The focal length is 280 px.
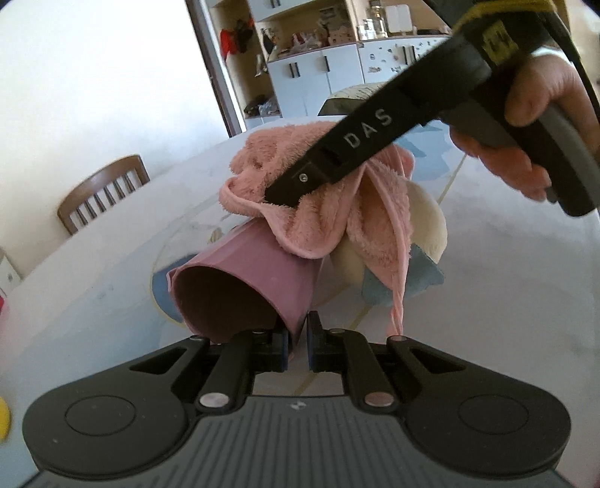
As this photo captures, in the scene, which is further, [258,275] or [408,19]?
[408,19]

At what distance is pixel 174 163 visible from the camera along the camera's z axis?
1.27 metres

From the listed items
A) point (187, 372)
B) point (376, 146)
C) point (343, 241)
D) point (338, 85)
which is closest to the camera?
point (187, 372)

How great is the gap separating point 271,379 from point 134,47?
1.46m

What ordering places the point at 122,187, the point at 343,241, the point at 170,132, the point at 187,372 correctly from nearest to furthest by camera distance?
the point at 187,372, the point at 343,241, the point at 122,187, the point at 170,132

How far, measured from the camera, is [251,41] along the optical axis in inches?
99.53

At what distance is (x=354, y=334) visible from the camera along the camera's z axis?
10.0 cm

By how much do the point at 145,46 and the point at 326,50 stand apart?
153.9 cm

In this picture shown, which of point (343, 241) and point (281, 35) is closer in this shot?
point (343, 241)

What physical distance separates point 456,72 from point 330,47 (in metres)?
2.41

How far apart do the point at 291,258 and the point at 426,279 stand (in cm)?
7.1

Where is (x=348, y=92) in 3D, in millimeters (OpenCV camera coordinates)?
(166, -497, 787)

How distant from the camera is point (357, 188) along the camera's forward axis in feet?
0.42

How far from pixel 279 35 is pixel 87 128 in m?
2.27

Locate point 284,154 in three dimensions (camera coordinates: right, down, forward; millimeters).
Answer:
(-7, -55, 159)

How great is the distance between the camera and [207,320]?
0.15 metres

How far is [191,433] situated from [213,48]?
11.442 ft

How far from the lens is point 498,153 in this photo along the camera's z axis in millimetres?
122

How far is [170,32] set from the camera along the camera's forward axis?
97.5 centimetres

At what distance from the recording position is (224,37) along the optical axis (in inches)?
96.56

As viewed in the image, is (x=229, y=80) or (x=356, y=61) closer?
(x=356, y=61)

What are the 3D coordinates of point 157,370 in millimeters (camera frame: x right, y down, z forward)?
(-42, 37, 71)

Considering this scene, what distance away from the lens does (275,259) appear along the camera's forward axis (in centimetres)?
13.0
